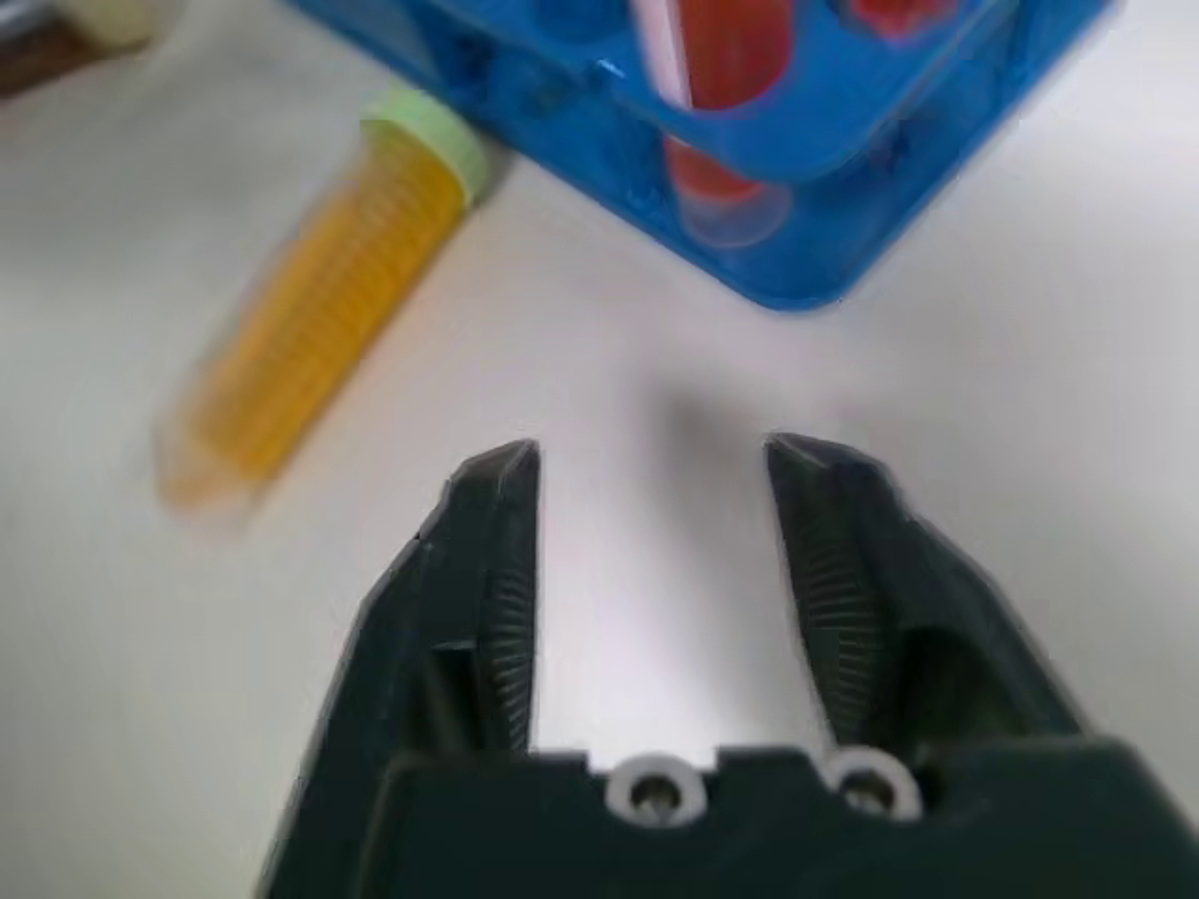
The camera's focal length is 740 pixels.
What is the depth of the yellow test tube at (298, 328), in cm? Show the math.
Real span ~ 12.3 cm
Edge pixels: (172, 505), (453, 114)
Span in pixels = sqrt((453 - 172)**2 + (505 - 114)**2) = 481 px
Depth = focal length * real span / span in pixels = 740 * 12.3 / 481 = 18.9 cm
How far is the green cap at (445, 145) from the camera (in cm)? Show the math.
Real span ~ 3.7 cm
Edge pixels: (385, 98), (488, 179)
Span in pixels = sqrt((488 - 385)**2 + (179 - 98)**2) = 131 px
Depth = focal length * real span / span in pixels = 740 * 3.7 / 131 = 20.9 cm
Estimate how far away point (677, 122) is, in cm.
12.7
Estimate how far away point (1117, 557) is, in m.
0.134
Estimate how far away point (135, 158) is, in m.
0.239
